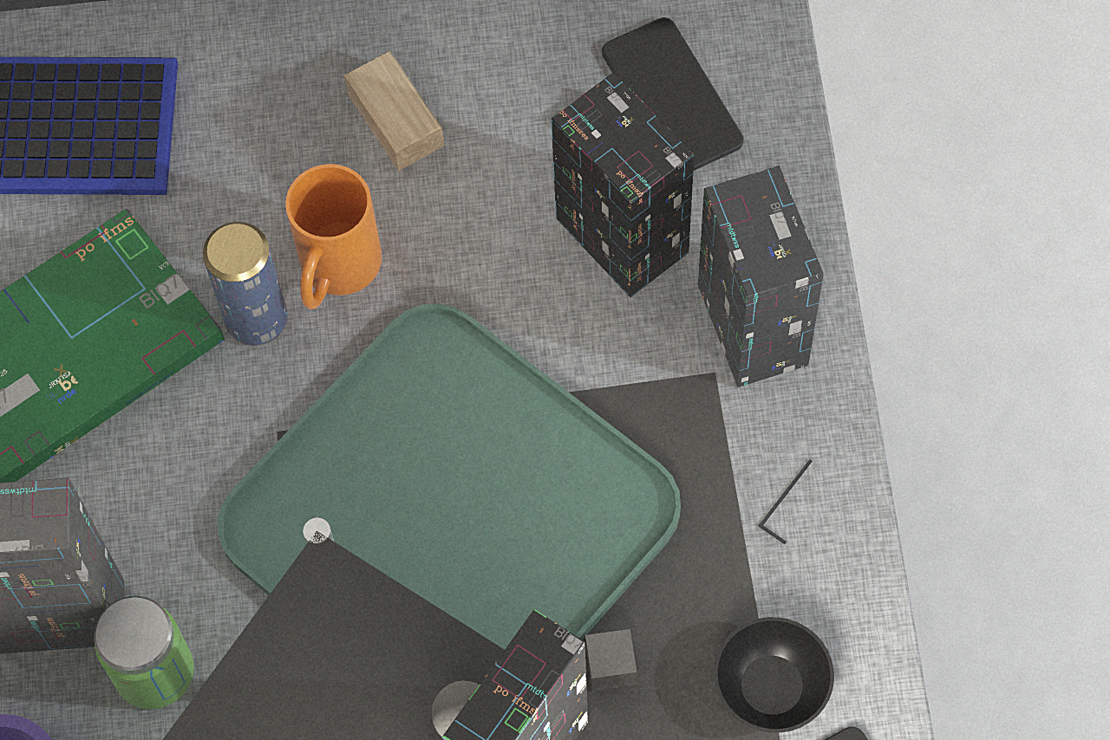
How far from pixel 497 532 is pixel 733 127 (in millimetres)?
418

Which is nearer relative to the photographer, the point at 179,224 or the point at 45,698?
the point at 45,698

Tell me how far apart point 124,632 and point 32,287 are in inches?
14.05

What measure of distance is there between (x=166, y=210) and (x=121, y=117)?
94 millimetres

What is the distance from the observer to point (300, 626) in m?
1.669

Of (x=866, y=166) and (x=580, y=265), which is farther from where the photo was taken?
(x=866, y=166)

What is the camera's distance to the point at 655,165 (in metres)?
2.060

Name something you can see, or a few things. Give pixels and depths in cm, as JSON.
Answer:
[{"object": "tray", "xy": [460, 483], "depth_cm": 214.6}, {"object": "phone", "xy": [675, 88], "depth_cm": 228.1}]

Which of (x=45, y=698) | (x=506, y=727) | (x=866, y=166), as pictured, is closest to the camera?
(x=506, y=727)

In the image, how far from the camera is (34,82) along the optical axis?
229.1 cm

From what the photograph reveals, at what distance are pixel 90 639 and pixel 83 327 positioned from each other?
0.889 feet

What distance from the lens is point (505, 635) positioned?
2.093 meters

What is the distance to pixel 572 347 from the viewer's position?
7.201 feet

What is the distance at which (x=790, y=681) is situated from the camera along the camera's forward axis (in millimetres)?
2072

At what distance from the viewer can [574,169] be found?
211.3 cm

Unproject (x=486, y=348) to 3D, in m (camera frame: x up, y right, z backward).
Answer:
(0.018, -0.058, -2.193)

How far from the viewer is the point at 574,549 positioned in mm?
2121

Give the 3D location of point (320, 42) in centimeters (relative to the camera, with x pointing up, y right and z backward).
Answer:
(28.9, -20.7, -231.7)
